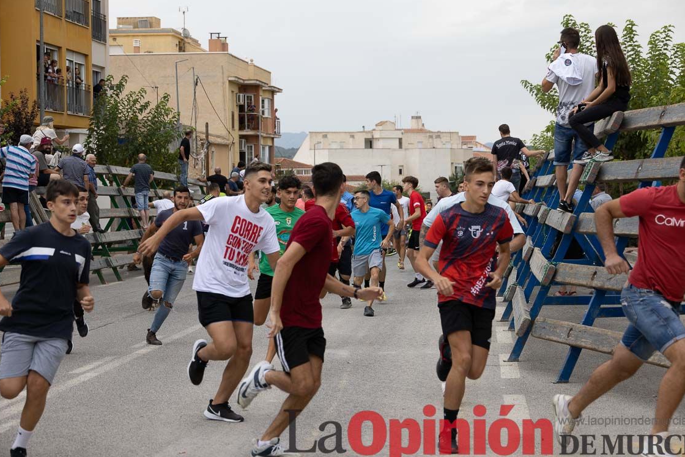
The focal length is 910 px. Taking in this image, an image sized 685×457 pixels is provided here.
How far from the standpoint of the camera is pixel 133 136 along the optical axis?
29.9 meters

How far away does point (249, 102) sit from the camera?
237 feet

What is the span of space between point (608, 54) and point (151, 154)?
22.8 metres

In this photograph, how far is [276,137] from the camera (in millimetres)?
78554

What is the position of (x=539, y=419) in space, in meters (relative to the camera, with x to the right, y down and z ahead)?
(1.56, 1.51, 7.16)

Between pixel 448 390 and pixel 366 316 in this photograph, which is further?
pixel 366 316

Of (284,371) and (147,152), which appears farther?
(147,152)

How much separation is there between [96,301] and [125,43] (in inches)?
2444

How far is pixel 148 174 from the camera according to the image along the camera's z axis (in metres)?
23.1

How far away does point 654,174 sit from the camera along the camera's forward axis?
738 cm

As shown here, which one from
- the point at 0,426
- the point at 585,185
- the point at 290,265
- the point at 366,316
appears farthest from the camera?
the point at 366,316

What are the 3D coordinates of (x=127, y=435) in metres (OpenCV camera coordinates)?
(-1.59, 1.53, 6.72)

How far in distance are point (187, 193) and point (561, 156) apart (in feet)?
16.2

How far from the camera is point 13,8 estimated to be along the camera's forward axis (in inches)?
1281

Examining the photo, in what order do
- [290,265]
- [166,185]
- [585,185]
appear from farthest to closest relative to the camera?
[166,185], [585,185], [290,265]

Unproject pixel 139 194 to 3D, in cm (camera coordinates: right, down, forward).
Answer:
(-512, -86, 2290)

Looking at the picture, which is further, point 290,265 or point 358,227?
point 358,227

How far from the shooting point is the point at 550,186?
1254 cm

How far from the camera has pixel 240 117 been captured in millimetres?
72001

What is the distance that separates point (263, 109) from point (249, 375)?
69294mm

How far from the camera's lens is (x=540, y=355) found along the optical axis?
10.1 metres

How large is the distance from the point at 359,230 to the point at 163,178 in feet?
39.0

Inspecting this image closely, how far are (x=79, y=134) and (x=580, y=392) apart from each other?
33795mm
